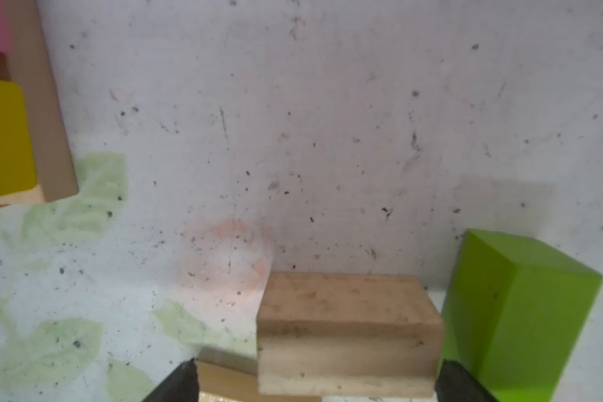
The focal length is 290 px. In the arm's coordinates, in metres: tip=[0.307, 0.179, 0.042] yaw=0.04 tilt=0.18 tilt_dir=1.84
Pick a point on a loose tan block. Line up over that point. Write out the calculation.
Loose tan block: at (346, 323)
Going straight down, the gripper lands at: (314, 369)
Offset right in the picture ~ 0.011 m
Offset up in the picture ~ 0.016 m
Picture right, in the arm's axes = (cos(yaw), sin(yaw)) = (cos(0.04), sin(0.04)) = (0.999, 0.040)
Picture up, in the arm's axes = (-sin(yaw), cos(yaw)) = (-0.040, 0.999)
Move = offset right * picture right + offset up * picture up = 0.011 * (0.999, 0.040) + 0.016 * (-0.040, 0.999) = (0.010, 0.016) m
Goal = tip + move = (0.307, 0.179) + (0.010, 0.016) = (0.317, 0.195) m
Distance to move = sqrt(0.010**2 + 0.016**2) = 0.019 m
Lined up to begin with (within 0.02 m)? 0.019 < 0.02, so yes
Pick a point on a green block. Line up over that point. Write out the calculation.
Green block: at (516, 297)
Going straight down, the gripper lands at: (314, 369)
Offset right in the picture ~ 0.064 m
Offset up in the picture ~ 0.024 m
Picture right, in the arm's axes = (cos(yaw), sin(yaw)) = (cos(0.04), sin(0.04)) = (0.999, 0.040)
Picture up, in the arm's axes = (-sin(yaw), cos(yaw)) = (-0.040, 0.999)
Move = offset right * picture right + offset up * picture up = 0.064 * (0.999, 0.040) + 0.024 * (-0.040, 0.999) = (0.063, 0.027) m
Goal = tip + move = (0.307, 0.179) + (0.063, 0.027) = (0.370, 0.206) m
Distance to move = sqrt(0.063**2 + 0.027**2) = 0.069 m
Lined up to begin with (within 0.02 m)? 0.069 >= 0.02, so no
